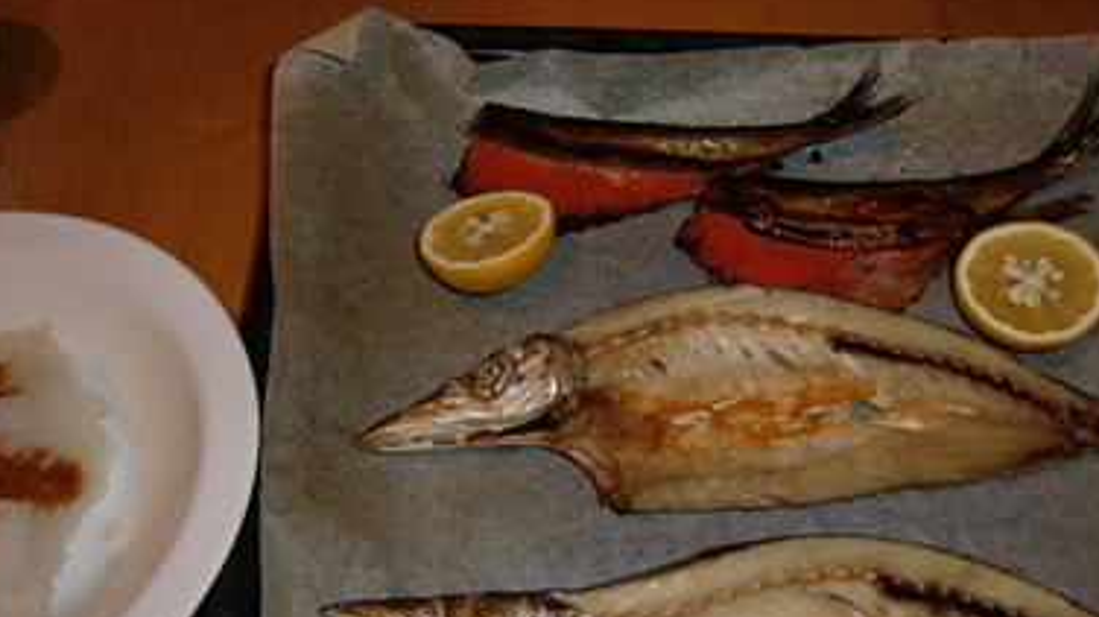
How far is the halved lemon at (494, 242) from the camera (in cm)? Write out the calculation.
Endpoints: (416, 241), (554, 241)
Physical size ≈ 5.6 cm
Apparent size = 554 - 416 = 138 px
Focal length ≈ 910 px
Distance = focal length * physical size / apparent size = 910 * 5.6 / 138 = 36.9 cm
